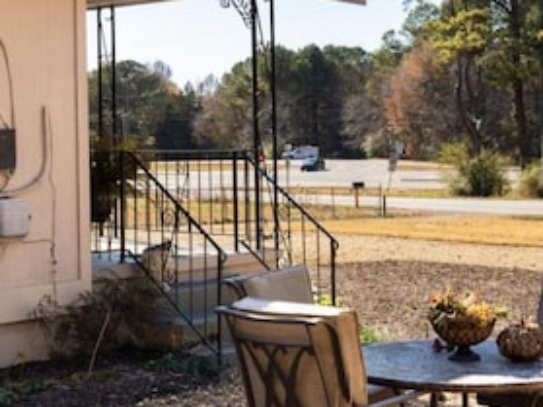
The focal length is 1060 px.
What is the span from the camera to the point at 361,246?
1763 centimetres

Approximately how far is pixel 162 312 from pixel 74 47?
6.89 ft

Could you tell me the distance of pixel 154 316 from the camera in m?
8.15

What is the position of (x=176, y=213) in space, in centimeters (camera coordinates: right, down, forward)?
(-78, 8, 892)

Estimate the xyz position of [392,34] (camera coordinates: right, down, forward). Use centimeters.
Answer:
(848, -1193, 7416)

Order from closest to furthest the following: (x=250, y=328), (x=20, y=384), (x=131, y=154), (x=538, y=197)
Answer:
1. (x=250, y=328)
2. (x=20, y=384)
3. (x=131, y=154)
4. (x=538, y=197)

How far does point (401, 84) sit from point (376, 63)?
8.92m

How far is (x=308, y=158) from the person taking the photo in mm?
62448

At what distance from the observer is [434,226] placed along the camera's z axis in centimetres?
2128

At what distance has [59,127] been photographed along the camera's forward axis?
7.99 m

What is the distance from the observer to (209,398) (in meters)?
6.93

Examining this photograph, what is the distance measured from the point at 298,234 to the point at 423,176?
29.2 meters

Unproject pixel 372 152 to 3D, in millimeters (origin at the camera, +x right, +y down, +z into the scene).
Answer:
(7029, -3507, 73657)

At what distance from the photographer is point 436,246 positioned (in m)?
17.3

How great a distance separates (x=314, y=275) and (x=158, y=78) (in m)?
51.3

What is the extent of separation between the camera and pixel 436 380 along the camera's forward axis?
4.65m

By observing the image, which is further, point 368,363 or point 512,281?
point 512,281

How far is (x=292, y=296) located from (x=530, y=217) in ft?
61.8

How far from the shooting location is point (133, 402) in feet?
22.6

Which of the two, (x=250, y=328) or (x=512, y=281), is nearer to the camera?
(x=250, y=328)

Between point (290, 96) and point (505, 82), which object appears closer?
point (505, 82)

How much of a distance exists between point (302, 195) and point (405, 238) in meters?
16.3

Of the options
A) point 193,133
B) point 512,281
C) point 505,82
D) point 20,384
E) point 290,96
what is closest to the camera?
point 20,384
